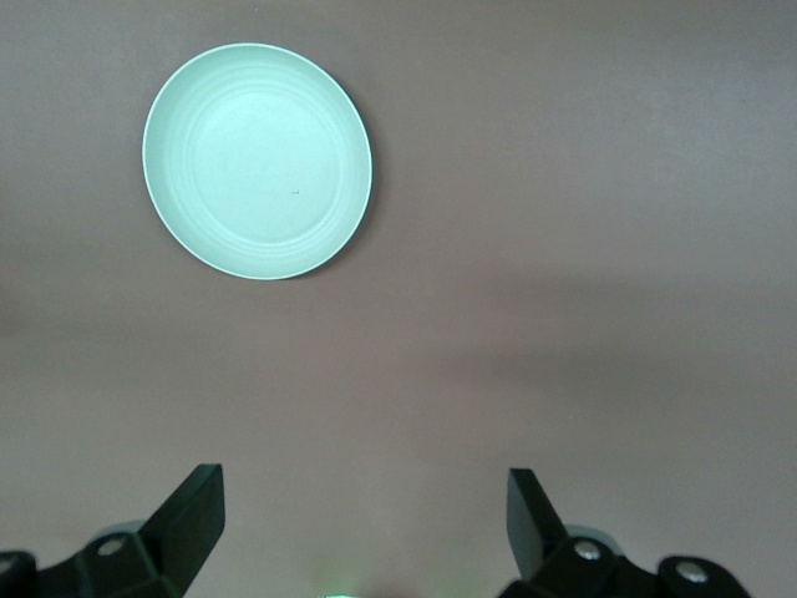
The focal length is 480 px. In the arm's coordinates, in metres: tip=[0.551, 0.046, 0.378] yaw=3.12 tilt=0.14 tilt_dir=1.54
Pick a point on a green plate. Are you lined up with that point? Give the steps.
Green plate: at (255, 161)
Where the gripper would land: (388, 269)
Error right in the picture ~ -0.135 m
Error up in the picture ~ 0.117 m
Picture right, in the arm's axes = (cos(yaw), sin(yaw)) = (cos(3.12), sin(3.12)) = (-1.000, 0.022)
Picture up, in the arm's axes = (-sin(yaw), cos(yaw)) = (-0.022, -1.000)
Move = error right * picture right + error up * picture up = -0.135 * (-1.000, 0.022) + 0.117 * (-0.022, -1.000) = (0.132, -0.120) m
Target = tip + move = (0.551, 0.046) + (0.132, -0.120) = (0.683, -0.074) m
Length of the move = sqrt(0.132**2 + (-0.120)**2) = 0.178 m
Lined up (within 0.02 m)? 0.178 >= 0.02, so no
